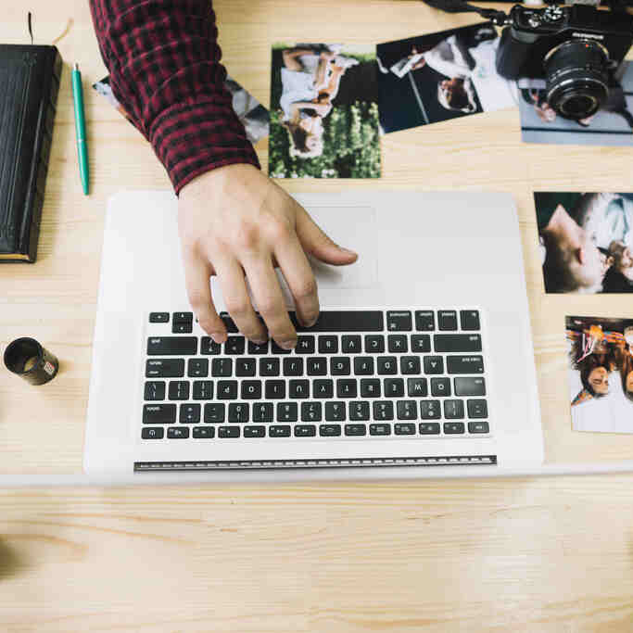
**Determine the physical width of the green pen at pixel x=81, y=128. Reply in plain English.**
The green pen at pixel x=81, y=128 measures 8 mm across.

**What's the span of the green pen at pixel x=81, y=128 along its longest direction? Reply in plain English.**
The estimate for the length of the green pen at pixel x=81, y=128 is 122 mm.

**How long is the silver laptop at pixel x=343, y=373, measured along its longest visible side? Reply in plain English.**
The longest side of the silver laptop at pixel x=343, y=373 is approximately 357 mm.

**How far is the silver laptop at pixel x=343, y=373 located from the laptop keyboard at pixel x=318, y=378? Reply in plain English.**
A straight line from the silver laptop at pixel x=343, y=373 to the laptop keyboard at pixel x=318, y=378 would be 20 mm long.

